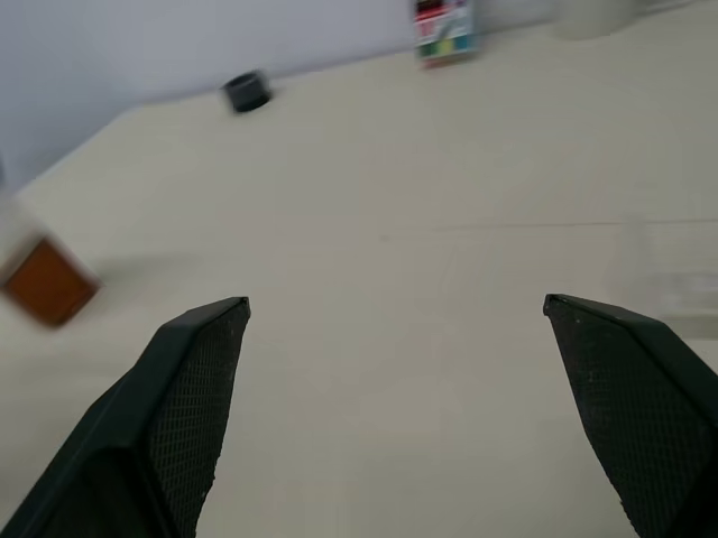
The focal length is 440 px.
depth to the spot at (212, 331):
7.9 centimeters
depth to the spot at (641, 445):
6.9 centimeters
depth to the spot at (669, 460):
6.3 centimeters
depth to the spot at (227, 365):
8.6 centimeters
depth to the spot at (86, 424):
5.9 centimeters
